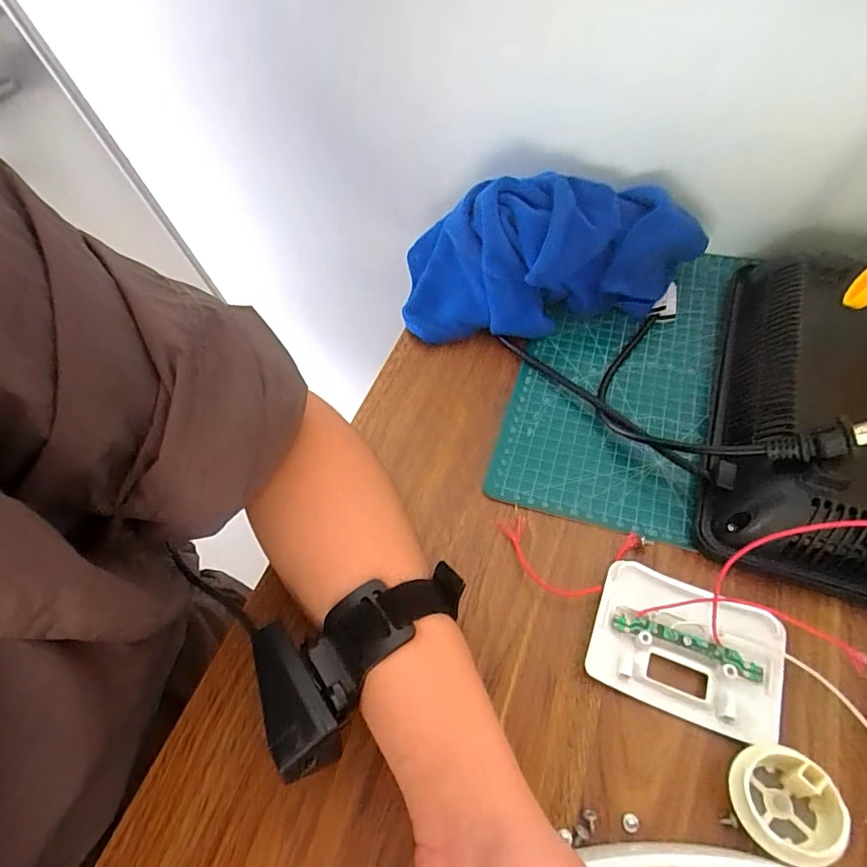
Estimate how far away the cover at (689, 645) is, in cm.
27.4
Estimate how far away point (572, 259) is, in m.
0.340
